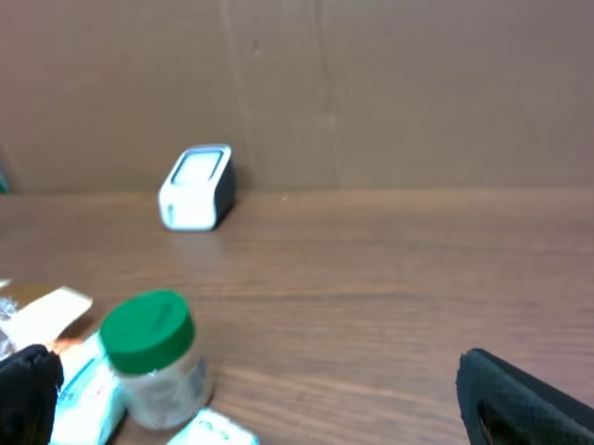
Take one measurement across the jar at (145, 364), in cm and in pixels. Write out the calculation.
True size: about 5.8 cm
Edges: (116, 374), (199, 346)
Size in the image = sqrt((199 - 116)^2 + (374 - 346)^2) = 88 px
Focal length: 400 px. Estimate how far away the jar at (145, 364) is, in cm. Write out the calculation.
Depth = focal length * true size / size in the image = 400 * 5.8 / 88 = 26.4 cm
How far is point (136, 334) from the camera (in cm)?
27.4
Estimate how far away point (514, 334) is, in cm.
32.1
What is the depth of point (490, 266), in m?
0.40
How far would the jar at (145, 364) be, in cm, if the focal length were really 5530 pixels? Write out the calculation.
Depth = focal length * true size / size in the image = 5530 * 5.8 / 88 = 364.5 cm
